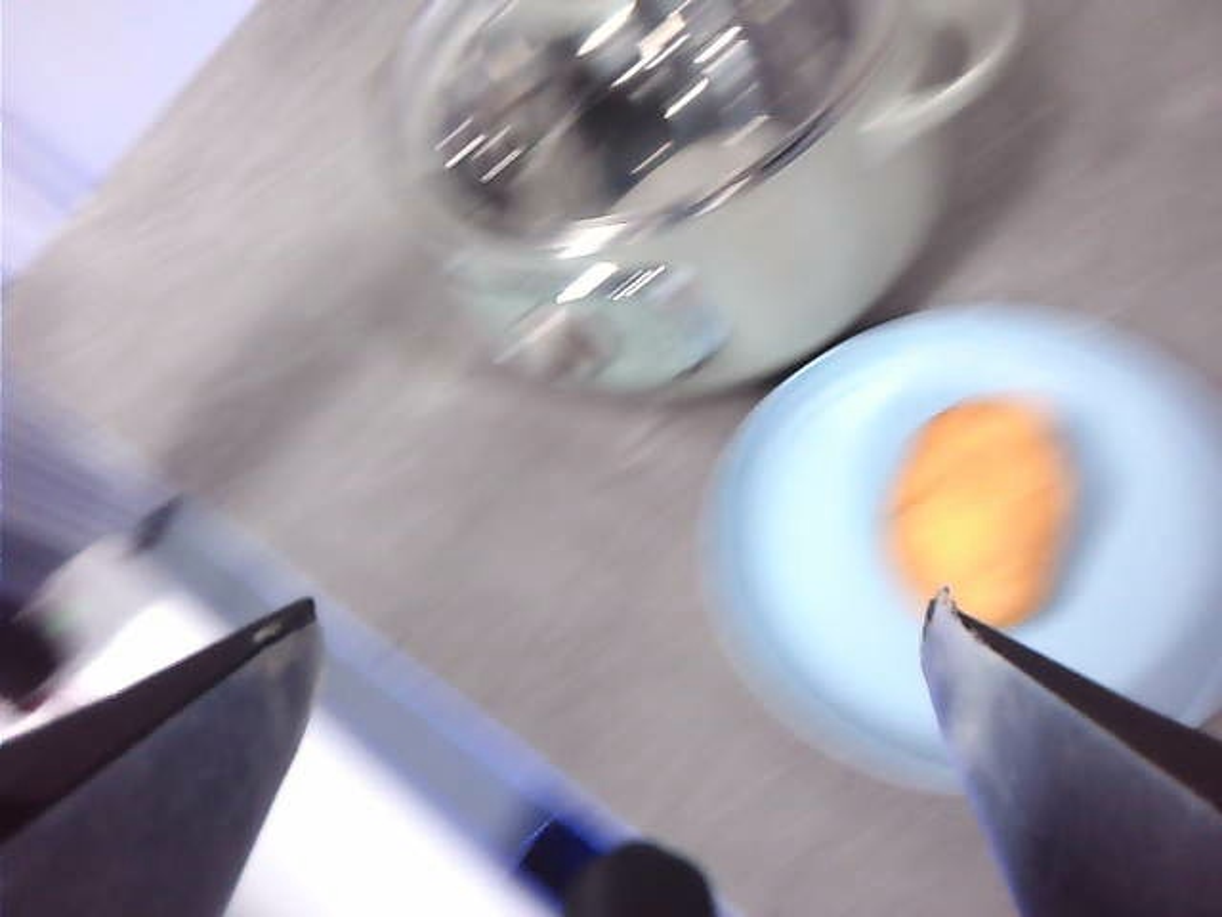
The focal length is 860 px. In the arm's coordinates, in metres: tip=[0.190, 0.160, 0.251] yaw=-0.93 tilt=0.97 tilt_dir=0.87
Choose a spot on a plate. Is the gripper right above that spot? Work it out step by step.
Plate: pixel (816, 616)
Going straight down, the gripper lands at: (815, 847)
Offset right in the image: about 0.011 m
Offset up in the image: about 0.088 m
Image right, in the arm's axes = (cos(yaw), sin(yaw)) = (cos(-0.93), sin(-0.93)) = (0.598, -0.802)
Image up, in the arm's axes = (-sin(yaw), cos(yaw)) = (0.802, 0.598)
Move = offset right * image right + offset up * image up = 0.011 * (0.598, -0.802) + 0.088 * (0.802, 0.598) = (0.077, 0.044) m
Goal = tip + move = (0.190, 0.160) + (0.077, 0.044) = (0.267, 0.204) m
Length of the move = sqrt(0.077^2 + 0.044^2) = 0.089 m
Lined up (within 0.02 m)? 0.089 >= 0.02, so no
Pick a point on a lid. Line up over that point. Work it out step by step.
Lid: pixel (545, 115)
Going straight down, the gripper lands at: (815, 847)
Offset right in the image: about -0.098 m
Offset up in the image: about 0.367 m
Image right, in the arm's axes = (cos(yaw), sin(yaw)) = (cos(-0.93), sin(-0.93)) = (0.598, -0.802)
Image up, in the arm's axes = (-sin(yaw), cos(yaw)) = (0.802, 0.598)
Move = offset right * image right + offset up * image up = -0.098 * (0.598, -0.802) + 0.367 * (0.802, 0.598) = (0.236, 0.298) m
Goal = tip + move = (0.190, 0.160) + (0.236, 0.298) = (0.426, 0.458) m
Length of the move = sqrt(0.236^2 + 0.298^2) = 0.380 m
Lined up already (within 0.02 m)? 0.380 >= 0.02, so no
